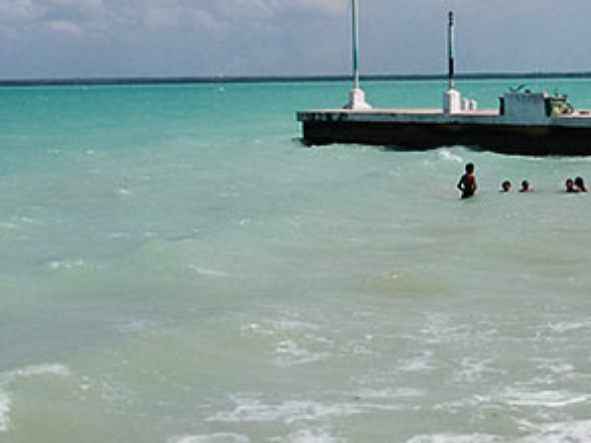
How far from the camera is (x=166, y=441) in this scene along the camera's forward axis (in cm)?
1137

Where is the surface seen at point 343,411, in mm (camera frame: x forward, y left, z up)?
(11860, -429, -1679)

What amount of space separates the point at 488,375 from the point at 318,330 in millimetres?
3310

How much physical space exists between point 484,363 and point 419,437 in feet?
9.04

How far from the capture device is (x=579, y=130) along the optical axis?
43236mm

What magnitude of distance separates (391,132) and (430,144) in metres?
2.58

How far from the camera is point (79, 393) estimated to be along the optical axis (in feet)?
42.5

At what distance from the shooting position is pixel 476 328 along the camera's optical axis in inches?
601

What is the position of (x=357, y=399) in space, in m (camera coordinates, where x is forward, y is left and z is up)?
(12.25, -0.57, -1.63)

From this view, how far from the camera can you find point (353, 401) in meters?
12.2

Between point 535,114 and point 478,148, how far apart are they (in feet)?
9.88

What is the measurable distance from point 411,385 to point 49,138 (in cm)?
6470

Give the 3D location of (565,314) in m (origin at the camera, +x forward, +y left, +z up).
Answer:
(15.84, -3.26, -1.14)

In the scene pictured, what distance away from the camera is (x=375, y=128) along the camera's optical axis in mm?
52004

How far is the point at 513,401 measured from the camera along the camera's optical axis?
38.4 ft

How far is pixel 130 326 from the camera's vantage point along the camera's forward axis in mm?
16600

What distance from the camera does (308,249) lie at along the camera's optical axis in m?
23.3
